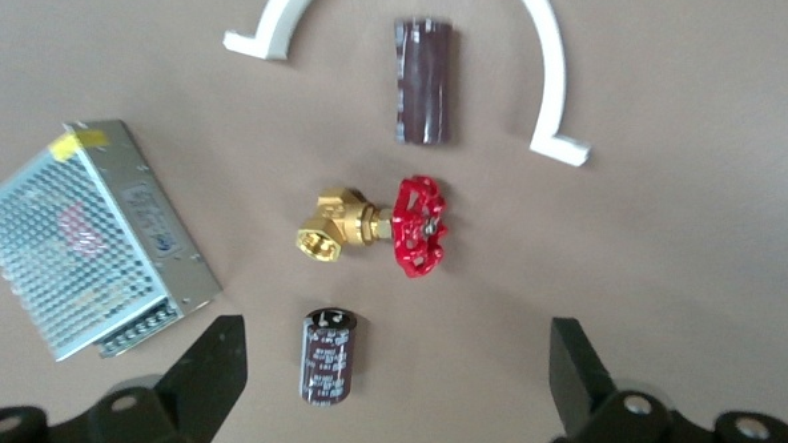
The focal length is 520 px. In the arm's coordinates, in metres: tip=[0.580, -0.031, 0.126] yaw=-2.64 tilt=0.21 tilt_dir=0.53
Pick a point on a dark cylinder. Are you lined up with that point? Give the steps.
Dark cylinder: pixel (423, 83)
Spot straight below the gripper: (460, 239)
Gap right in the picture ≈ -0.012 m
Gap up in the picture ≈ 0.086 m
Picture right, in the arm's axes = (cos(yaw), sin(yaw)) = (cos(-2.64), sin(-2.64)) = (-0.877, -0.481)
Picture up, in the arm's axes = (-sin(yaw), cos(yaw)) = (0.481, -0.877)
Move = gap right × picture right + gap up × picture up = -0.012 × (-0.877, -0.481) + 0.086 × (0.481, -0.877) = (0.052, -0.070) m
Goal = tip + move = (0.580, -0.031) + (0.052, -0.070) = (0.632, -0.101) m
Length of the move = √(0.052² + (-0.070)²) = 0.087 m
Lined up (within 0.02 m)? 0.087 ≥ 0.02, so no
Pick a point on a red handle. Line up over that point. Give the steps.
Red handle: pixel (401, 226)
Spot straight below the gripper: (460, 239)
Gap right in the picture ≈ -0.020 m
Gap up in the picture ≈ 0.019 m
Picture right, in the arm's axes = (cos(yaw), sin(yaw)) = (cos(-2.64), sin(-2.64)) = (-0.877, -0.481)
Picture up, in the arm's axes = (-sin(yaw), cos(yaw)) = (0.481, -0.877)
Move = gap right × picture right + gap up × picture up = -0.020 × (-0.877, -0.481) + 0.019 × (0.481, -0.877) = (0.027, -0.007) m
Goal = tip + move = (0.580, -0.031) + (0.027, -0.007) = (0.607, -0.038) m
Length of the move = √(0.027² + (-0.007)²) = 0.028 m
Lined up already (within 0.02 m)? 0.028 ≥ 0.02, so no
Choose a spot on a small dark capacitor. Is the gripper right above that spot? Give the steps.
Small dark capacitor: pixel (329, 357)
Spot straight below the gripper: (460, 239)
Gap right in the picture ≈ -0.072 m
Gap up in the picture ≈ -0.064 m
Picture right, in the arm's axes = (cos(yaw), sin(yaw)) = (cos(-2.64), sin(-2.64)) = (-0.877, -0.481)
Picture up, in the arm's axes = (-sin(yaw), cos(yaw)) = (0.481, -0.877)
Move = gap right × picture right + gap up × picture up = -0.072 × (-0.877, -0.481) + (-0.064) × (0.481, -0.877) = (0.032, 0.091) m
Goal = tip + move = (0.580, -0.031) + (0.032, 0.091) = (0.612, 0.060) m
Length of the move = √(0.032² + 0.091²) = 0.096 m
Lined up (within 0.02 m)? 0.096 ≥ 0.02, so no
